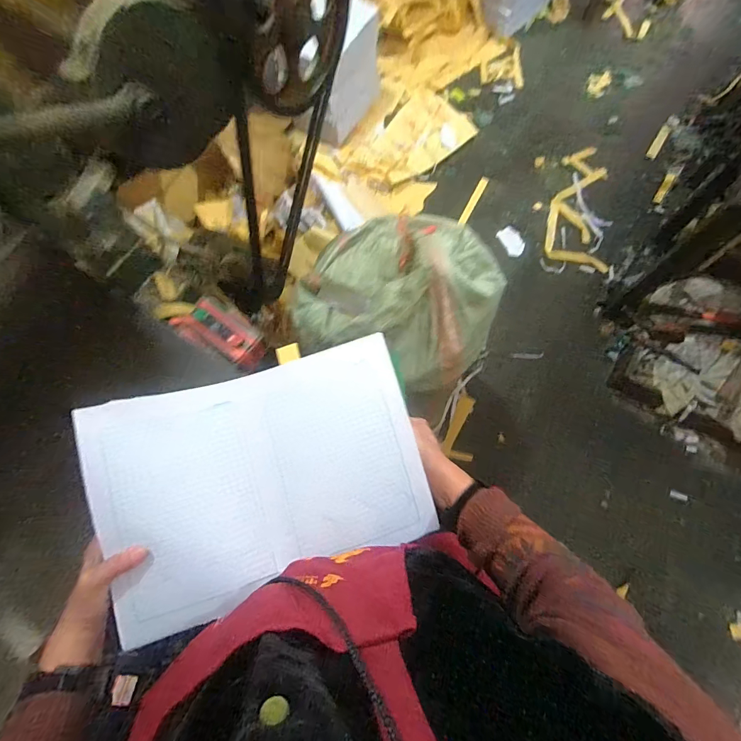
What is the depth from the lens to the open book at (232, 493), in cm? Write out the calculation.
Opposite edges: (94, 532), (418, 449)
Actual span parallel to the image plane ≈ 38.7 cm
Apparent span = √((418 − 94)² + (532 − 449)²) = 334 px
Focal length ≈ 400 px
Distance from the camera = focal length × actual span ÷ apparent span = 400 × 38.7 ÷ 334 = 46.3 cm
